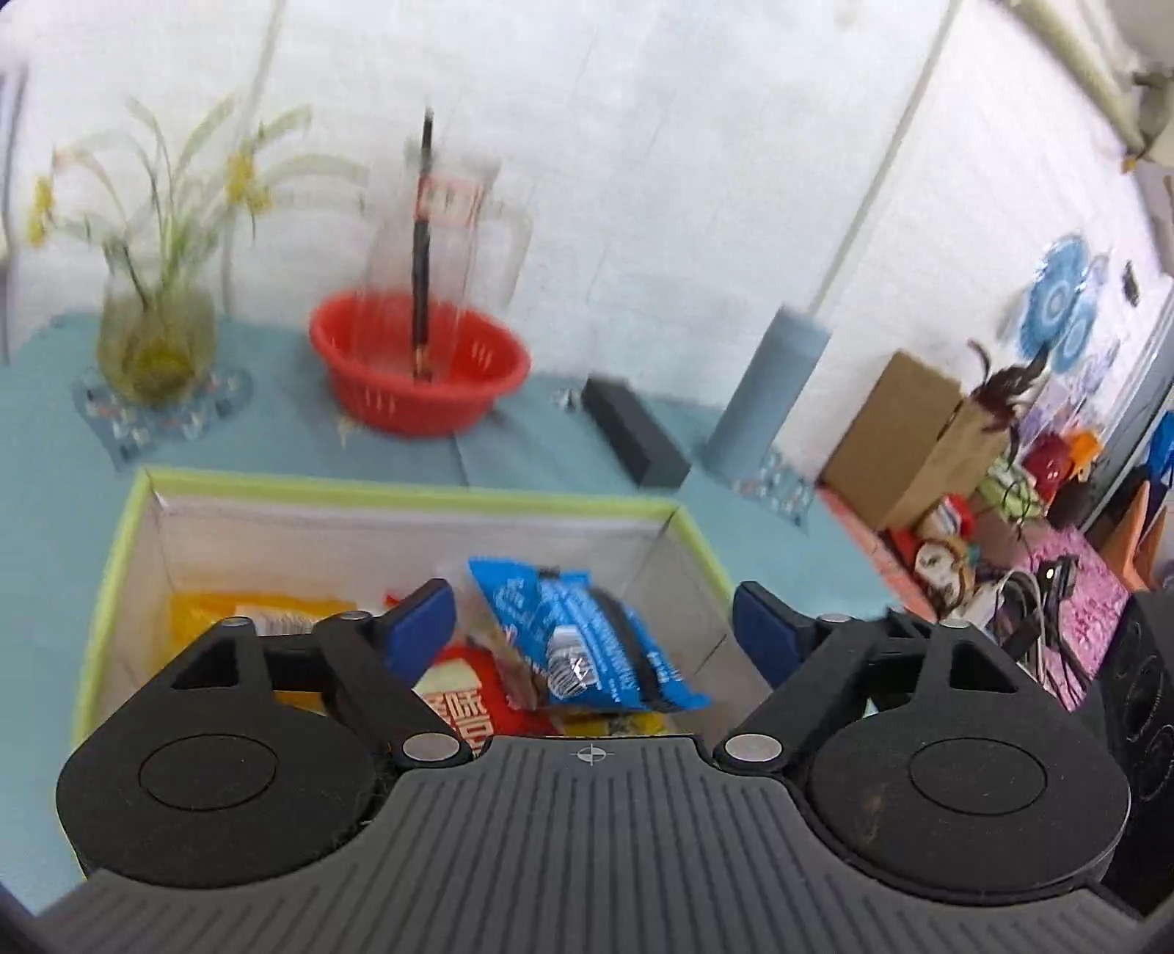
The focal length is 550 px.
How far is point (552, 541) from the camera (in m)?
0.29
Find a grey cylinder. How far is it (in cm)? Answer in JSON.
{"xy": [792, 346], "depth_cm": 48.5}
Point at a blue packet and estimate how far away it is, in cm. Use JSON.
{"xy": [596, 657], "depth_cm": 19.7}
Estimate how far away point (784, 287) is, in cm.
63.3
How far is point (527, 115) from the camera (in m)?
0.42
